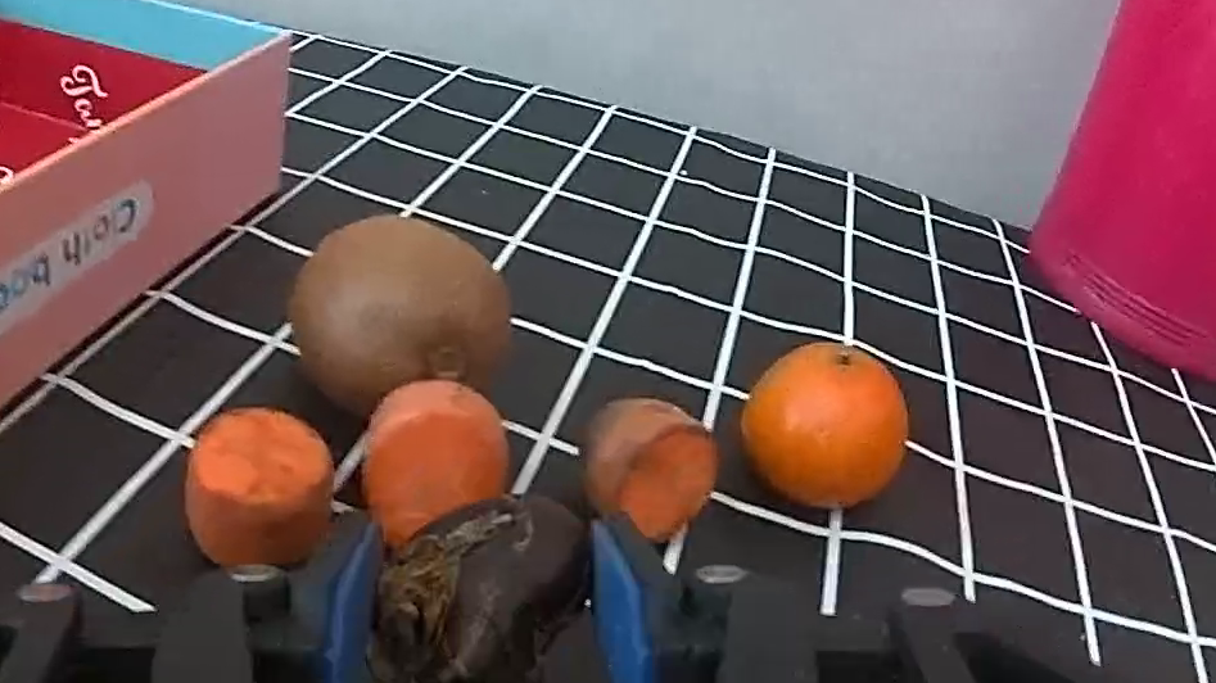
Which has less clearance from the photo's top edge, the dark wrinkled fruit @ [475, 622] or the tangerine @ [825, 423]? the tangerine
For someone facing the camera, would it be right to tell them the kiwi is on their left compared to the tangerine @ [825, 423]? no
Is it false that the tangerine @ [825, 423] sits left of the photo's centre? yes
Could the gripper sweep through the whole left half of the photo and hit the kiwi? yes
With depth measured from the camera, does `depth(the dark wrinkled fruit @ [475, 622]) > depth(the kiwi)` hold? no
Were the two exactly the same model, which would appear bigger in this gripper's view, the dark wrinkled fruit @ [475, 622] or the kiwi? the dark wrinkled fruit
